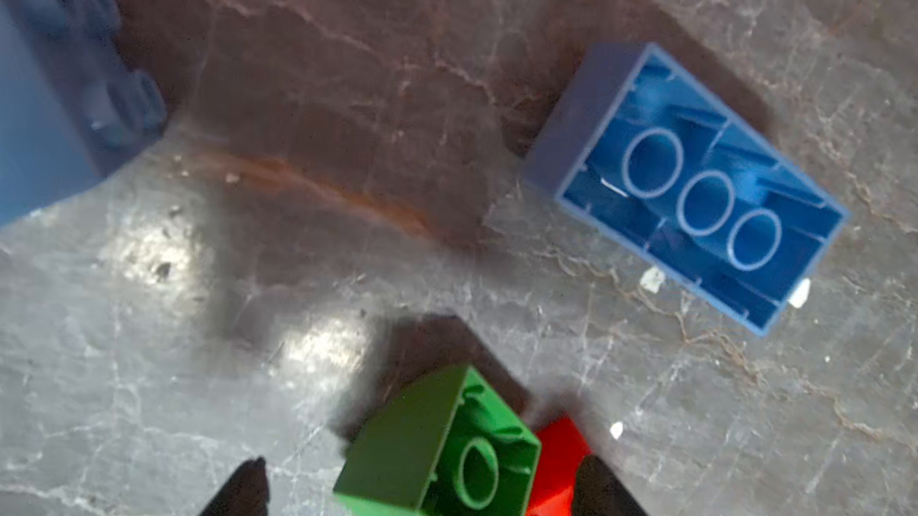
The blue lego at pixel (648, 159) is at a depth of 0.106 m.
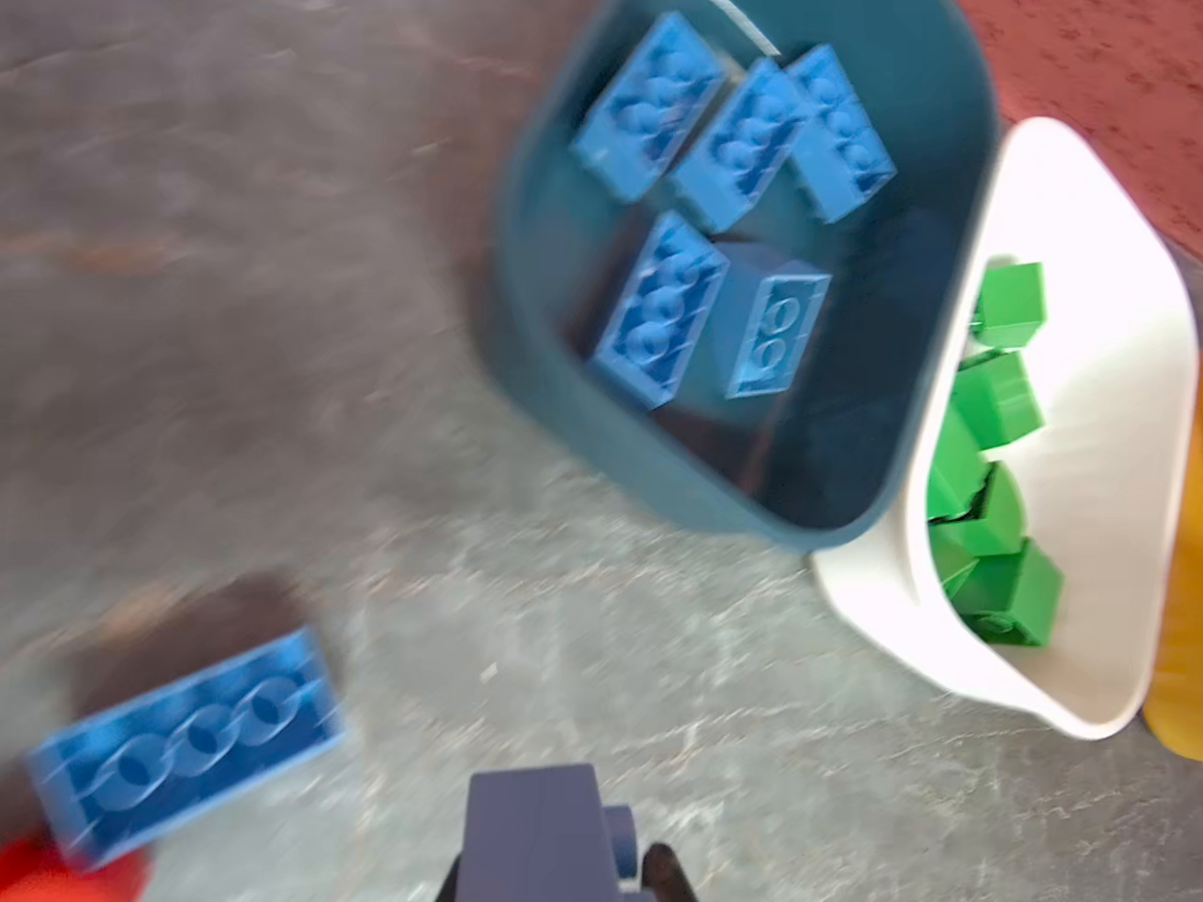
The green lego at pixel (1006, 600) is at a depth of 0.291 m.
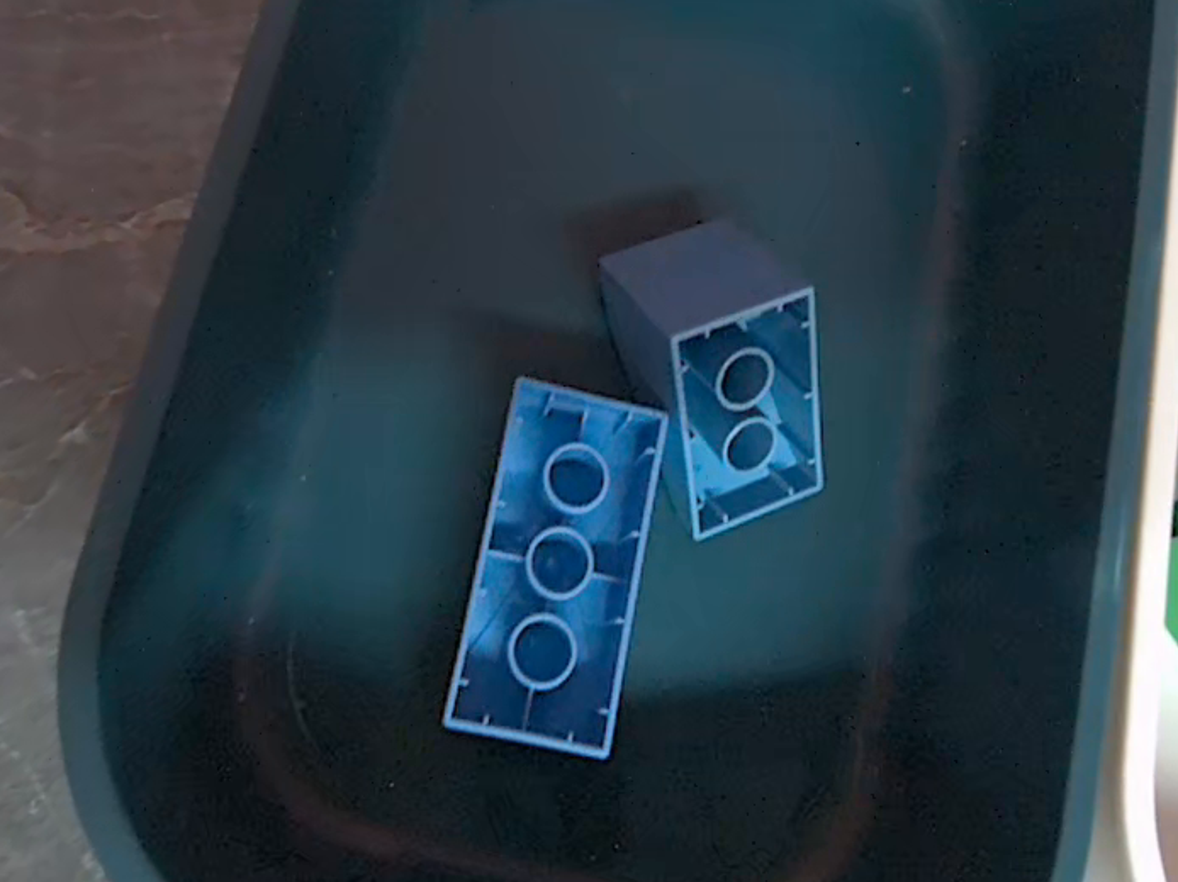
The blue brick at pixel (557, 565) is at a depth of 0.224 m.
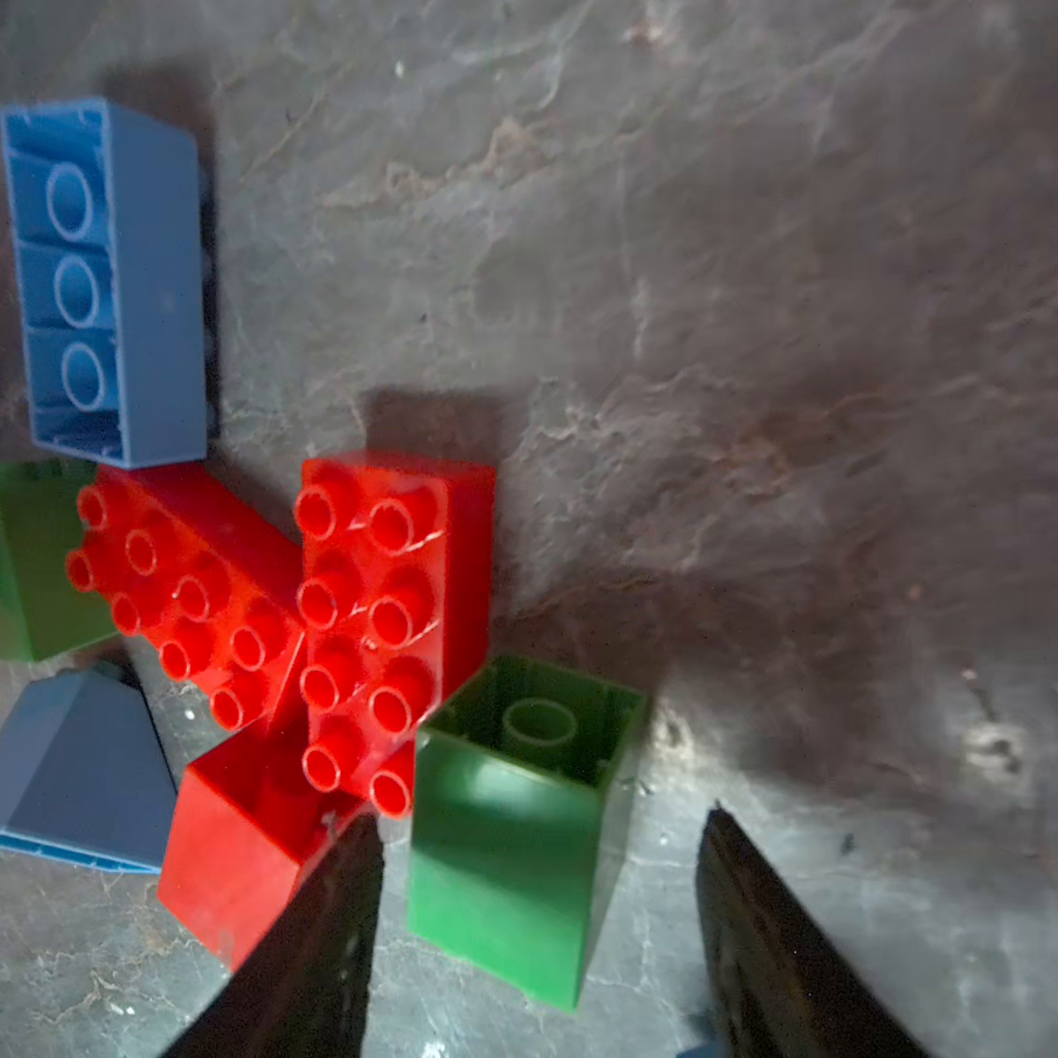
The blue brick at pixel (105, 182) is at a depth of 0.118 m.
